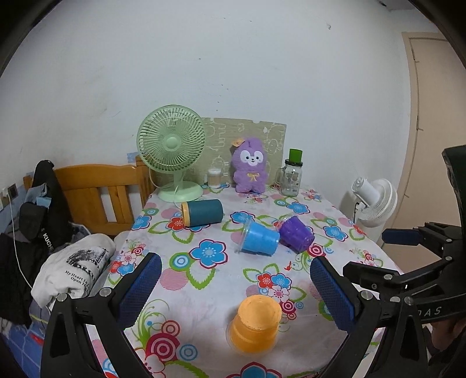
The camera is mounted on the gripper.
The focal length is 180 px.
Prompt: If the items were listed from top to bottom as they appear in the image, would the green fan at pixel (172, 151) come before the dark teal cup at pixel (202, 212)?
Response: Yes.

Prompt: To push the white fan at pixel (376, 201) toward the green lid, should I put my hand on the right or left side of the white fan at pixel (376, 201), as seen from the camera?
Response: Right.

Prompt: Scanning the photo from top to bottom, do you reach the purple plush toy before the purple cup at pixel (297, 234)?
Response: Yes.

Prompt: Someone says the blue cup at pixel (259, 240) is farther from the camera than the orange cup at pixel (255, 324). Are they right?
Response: Yes.

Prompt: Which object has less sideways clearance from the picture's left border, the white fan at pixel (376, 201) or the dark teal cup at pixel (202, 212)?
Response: The dark teal cup.

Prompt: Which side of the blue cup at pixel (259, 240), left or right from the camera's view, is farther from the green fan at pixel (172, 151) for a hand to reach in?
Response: Right.

